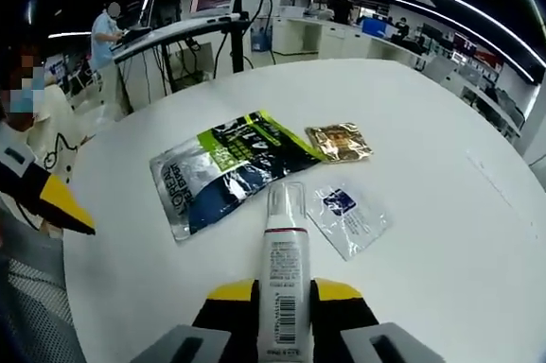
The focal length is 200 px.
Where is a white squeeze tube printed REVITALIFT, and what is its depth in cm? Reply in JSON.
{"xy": [283, 341], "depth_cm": 8.0}
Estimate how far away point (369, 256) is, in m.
0.143
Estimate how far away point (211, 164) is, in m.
0.189
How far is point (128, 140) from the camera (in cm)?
22.2
